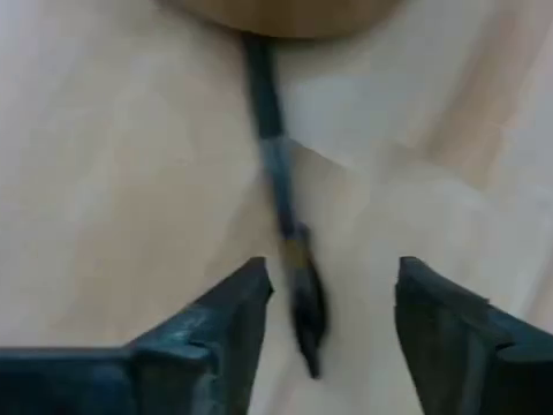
In the actual world, the point at column 219, row 225 is how far from the point at column 127, row 330? Measure in m.
0.048
If I'm looking through this camera, how far away is the point at column 533, row 190? Measure in m.
0.165
What is the Euclidean distance between the point at column 312, row 340 and the point at column 533, row 190? Measure in m.
0.122
Checking: how far is the point at column 127, row 330 from my camera right now? Measure in m.
0.132
I'm wondering how far the point at column 6, row 159 is from the point at column 282, row 185. Measure in m.
0.092
What's the distance from my viewpoint to the point at column 312, row 340? Measure in m.
0.143
is the point at column 282, row 185 closer than 0.2 m to the camera
Reply YES or NO.
YES
